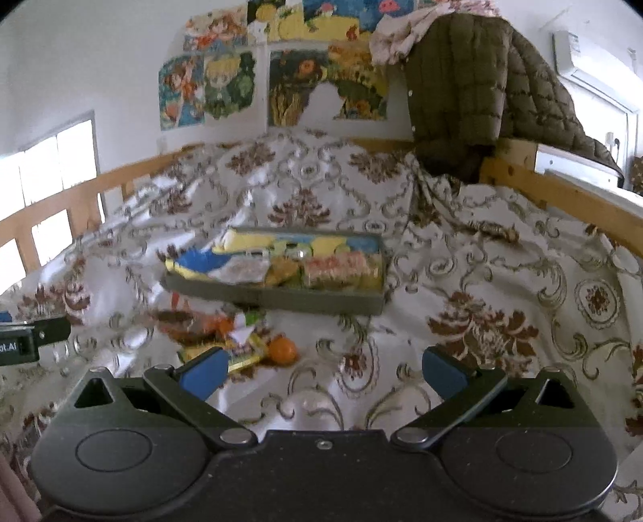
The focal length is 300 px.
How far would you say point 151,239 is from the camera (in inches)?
21.68

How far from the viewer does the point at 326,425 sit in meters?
0.255

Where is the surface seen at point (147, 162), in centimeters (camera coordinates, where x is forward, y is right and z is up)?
(87.3, -63.0, 40.7)

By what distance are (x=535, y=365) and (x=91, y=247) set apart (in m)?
0.755

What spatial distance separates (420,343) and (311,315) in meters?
0.160

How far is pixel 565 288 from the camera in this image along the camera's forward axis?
307 millimetres

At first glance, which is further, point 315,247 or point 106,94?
point 106,94

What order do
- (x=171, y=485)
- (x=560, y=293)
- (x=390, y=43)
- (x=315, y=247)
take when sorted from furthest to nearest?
(x=390, y=43) > (x=315, y=247) > (x=560, y=293) > (x=171, y=485)

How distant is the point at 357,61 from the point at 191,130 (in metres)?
0.835

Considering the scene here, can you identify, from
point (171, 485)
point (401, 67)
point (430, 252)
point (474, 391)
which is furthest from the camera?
point (401, 67)

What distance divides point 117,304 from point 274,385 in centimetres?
29.5

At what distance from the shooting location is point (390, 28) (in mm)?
858

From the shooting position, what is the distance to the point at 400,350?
1.075 ft

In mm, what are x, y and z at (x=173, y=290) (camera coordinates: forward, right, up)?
(452, -251, -22)

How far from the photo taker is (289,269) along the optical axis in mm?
493

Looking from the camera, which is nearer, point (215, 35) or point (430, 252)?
point (430, 252)

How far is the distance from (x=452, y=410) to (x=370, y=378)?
25.6cm

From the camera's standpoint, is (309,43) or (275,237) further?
(309,43)

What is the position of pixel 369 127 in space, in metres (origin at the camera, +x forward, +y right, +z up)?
(1.218, 0.196, 0.670)

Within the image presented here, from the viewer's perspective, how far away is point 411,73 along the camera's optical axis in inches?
34.36

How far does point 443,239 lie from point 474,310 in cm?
21.1

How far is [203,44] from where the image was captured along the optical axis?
100.5cm

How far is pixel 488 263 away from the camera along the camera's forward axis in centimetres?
46.2
